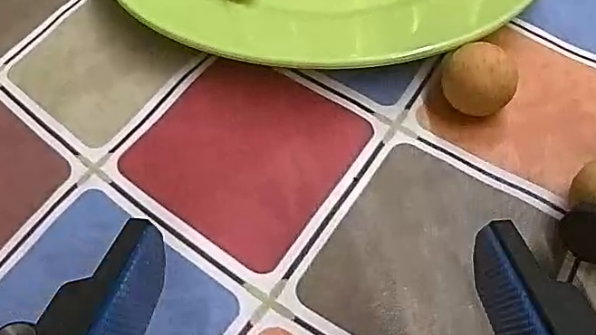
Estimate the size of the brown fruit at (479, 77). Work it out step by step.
Physical span ≈ 2.6 cm
Edges: (479, 42), (479, 117)
Apparent span = 117 - 42 = 75 px
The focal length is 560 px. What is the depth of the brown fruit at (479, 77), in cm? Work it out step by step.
Depth = focal length * physical span / apparent span = 560 * 2.6 / 75 = 19.4 cm
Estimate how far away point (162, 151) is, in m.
0.188
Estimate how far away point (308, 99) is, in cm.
20.3
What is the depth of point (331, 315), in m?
0.150
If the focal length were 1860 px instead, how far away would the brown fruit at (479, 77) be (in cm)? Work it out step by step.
Depth = focal length * physical span / apparent span = 1860 * 2.6 / 75 = 64.5 cm
